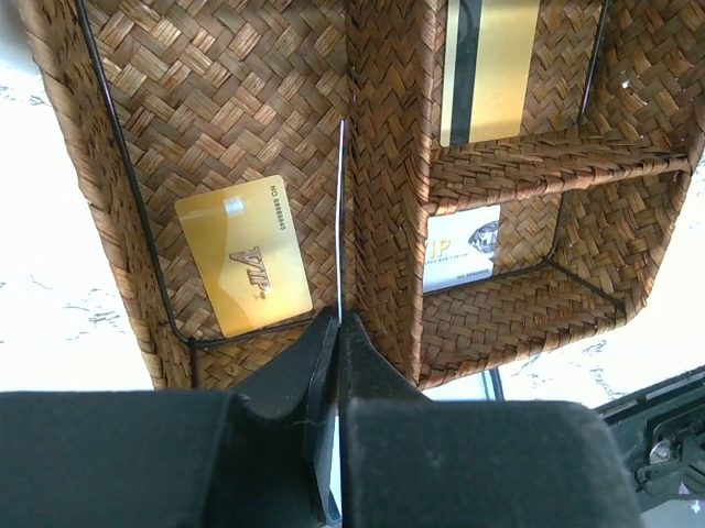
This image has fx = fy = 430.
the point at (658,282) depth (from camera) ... 0.364 m
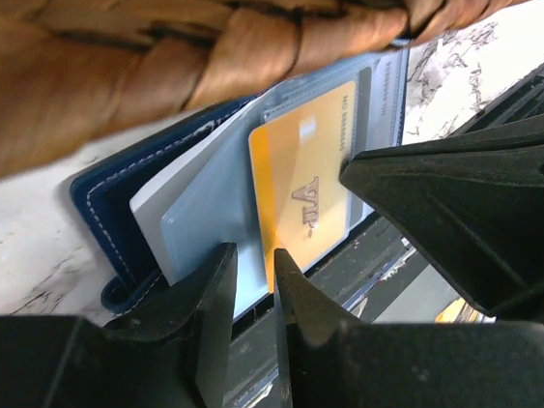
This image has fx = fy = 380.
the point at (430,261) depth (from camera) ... 0.155 m
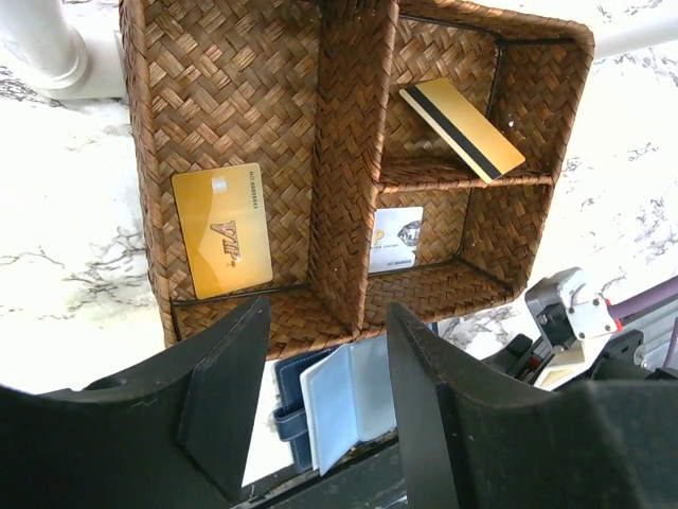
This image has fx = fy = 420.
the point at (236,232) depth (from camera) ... 0.271 m
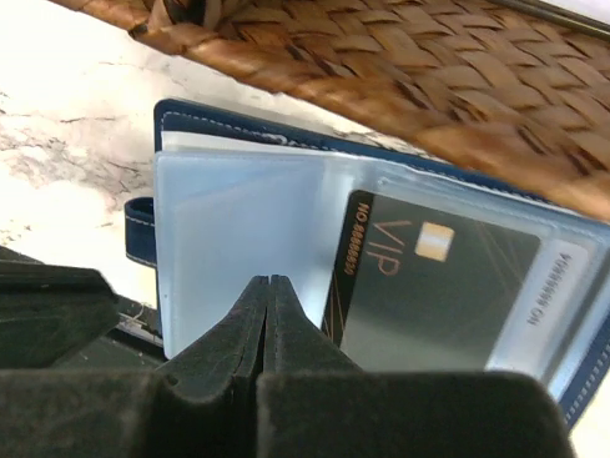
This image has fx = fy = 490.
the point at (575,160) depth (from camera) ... 0.068 m
